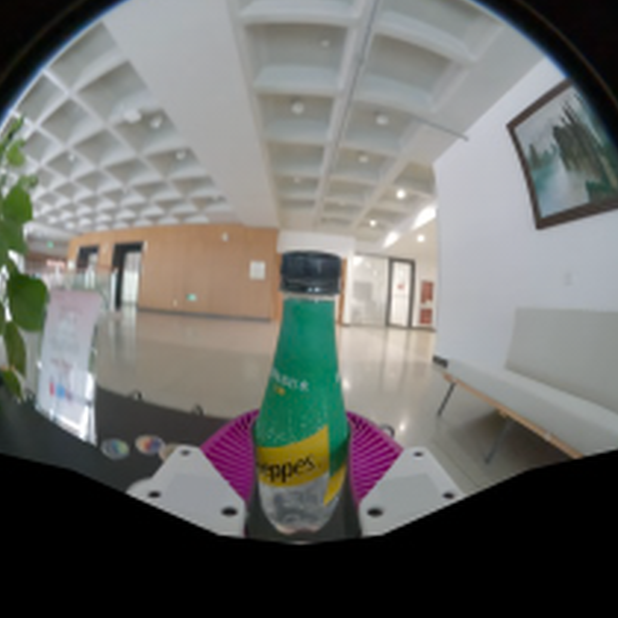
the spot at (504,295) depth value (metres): 1.912
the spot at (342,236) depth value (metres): 7.690
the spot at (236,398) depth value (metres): 1.672
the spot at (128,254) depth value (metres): 7.099
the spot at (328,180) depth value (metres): 4.307
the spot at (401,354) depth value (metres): 3.712
